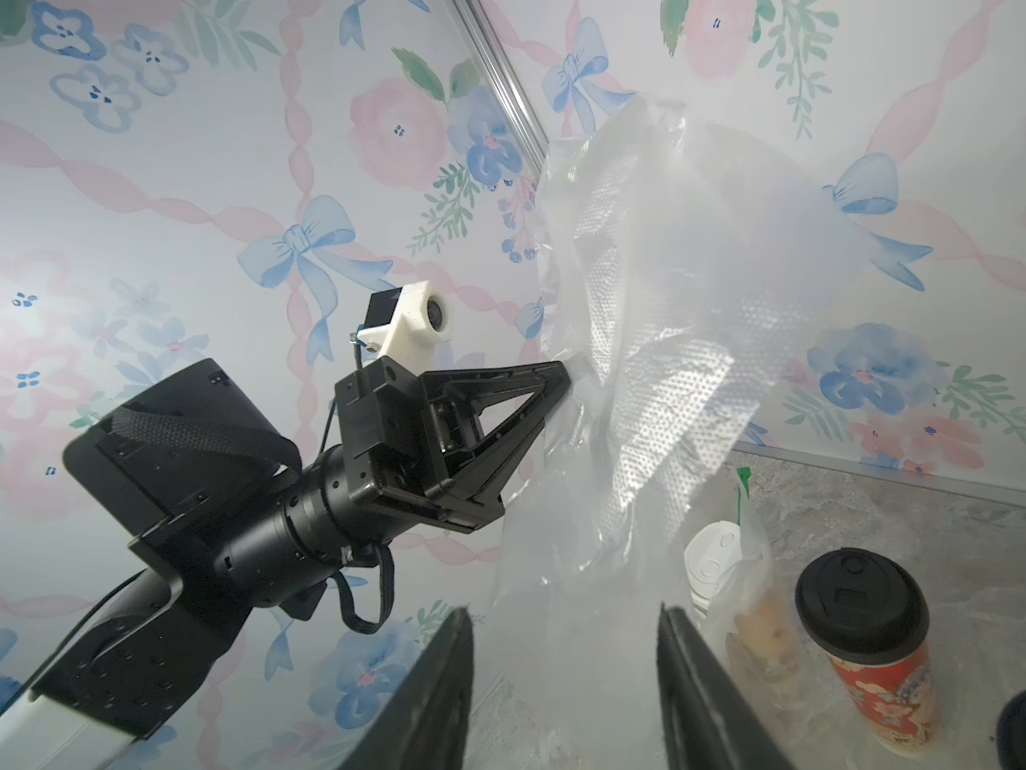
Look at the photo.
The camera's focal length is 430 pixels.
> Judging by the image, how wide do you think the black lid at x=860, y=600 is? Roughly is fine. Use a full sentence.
The span of the black lid at x=860, y=600 from edge to edge is 9 cm.
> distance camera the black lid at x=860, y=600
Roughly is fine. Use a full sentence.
The distance between the lens and the black lid at x=860, y=600 is 34 cm.
